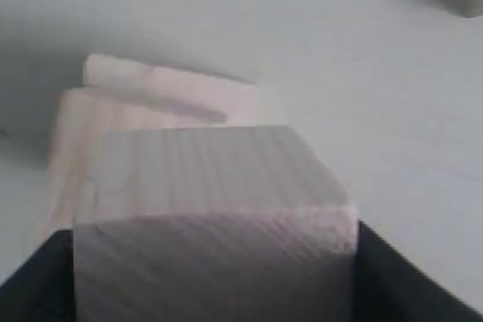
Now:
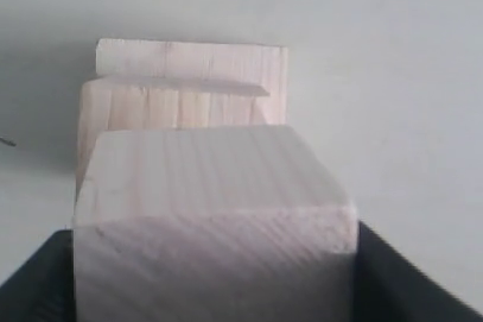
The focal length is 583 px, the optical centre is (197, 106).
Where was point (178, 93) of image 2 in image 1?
[150, 110]
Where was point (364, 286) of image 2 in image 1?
on the gripper
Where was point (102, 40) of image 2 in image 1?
[92, 56]
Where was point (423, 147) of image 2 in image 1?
[376, 196]
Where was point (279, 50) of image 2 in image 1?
[249, 86]
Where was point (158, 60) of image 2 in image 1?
[139, 79]
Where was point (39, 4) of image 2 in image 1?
[43, 14]
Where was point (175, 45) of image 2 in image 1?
[156, 69]
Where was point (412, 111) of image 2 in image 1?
[370, 160]
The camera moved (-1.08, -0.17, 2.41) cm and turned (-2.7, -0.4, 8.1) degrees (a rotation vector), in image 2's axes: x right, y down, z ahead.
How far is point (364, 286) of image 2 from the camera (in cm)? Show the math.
Same point in image 1: it moves with the camera, so can't triangulate
Depth ≈ 9.6 cm
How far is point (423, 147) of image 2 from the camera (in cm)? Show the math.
Same point in image 1: (376, 196)
Lens distortion: small
With the camera's turn undone = (376, 196) rotated by (2.7, 0.4, -8.1) degrees = (388, 142)
Shift in x = 388 − 423 = -35 px
Pixels from centre = 388 − 197 = 191 px
Depth = (focal length × move right − pixels from centre × move ahead) ÷ shift = (583 × (-1.08) − 191 × 2.41) ÷ (-35) = (-629.64 − 460.31) ÷ (-35) = -1089.95 ÷ (-35) = 31.1 cm
